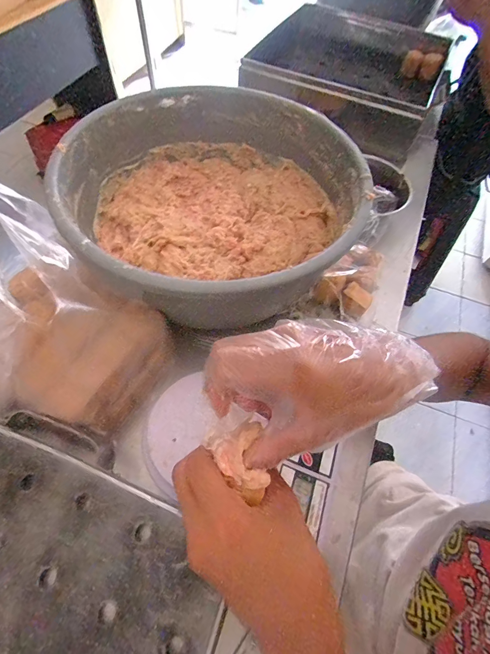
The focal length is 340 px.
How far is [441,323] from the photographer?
149.7cm

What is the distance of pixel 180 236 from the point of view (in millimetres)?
437

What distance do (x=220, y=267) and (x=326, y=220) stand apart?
0.576ft

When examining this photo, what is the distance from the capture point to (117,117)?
17.82 inches

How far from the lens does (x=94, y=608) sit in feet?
1.00

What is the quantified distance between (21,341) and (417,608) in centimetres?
43.3

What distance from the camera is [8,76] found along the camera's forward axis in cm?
122.6

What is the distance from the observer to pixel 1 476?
355 mm

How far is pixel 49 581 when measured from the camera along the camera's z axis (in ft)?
1.02

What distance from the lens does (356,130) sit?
30.48 inches

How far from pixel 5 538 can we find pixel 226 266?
1.195 feet

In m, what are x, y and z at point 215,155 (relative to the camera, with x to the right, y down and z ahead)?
(-0.049, -0.284, 0.556)

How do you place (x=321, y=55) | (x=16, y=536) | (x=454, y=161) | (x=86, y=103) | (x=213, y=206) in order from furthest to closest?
(x=86, y=103), (x=454, y=161), (x=321, y=55), (x=213, y=206), (x=16, y=536)

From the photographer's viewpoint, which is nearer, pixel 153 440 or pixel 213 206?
pixel 153 440

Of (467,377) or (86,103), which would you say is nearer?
(467,377)

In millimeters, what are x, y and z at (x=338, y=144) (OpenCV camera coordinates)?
(127, -247, 453)

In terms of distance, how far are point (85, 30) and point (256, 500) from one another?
1867 millimetres

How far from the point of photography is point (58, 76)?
4.449ft

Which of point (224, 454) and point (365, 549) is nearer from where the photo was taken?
point (224, 454)

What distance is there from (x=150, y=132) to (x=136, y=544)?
1.757 ft

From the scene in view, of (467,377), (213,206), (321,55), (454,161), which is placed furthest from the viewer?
(454,161)

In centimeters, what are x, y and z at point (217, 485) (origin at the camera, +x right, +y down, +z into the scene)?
(-1.8, 10.3, 21.8)

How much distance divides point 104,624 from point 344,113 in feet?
3.05
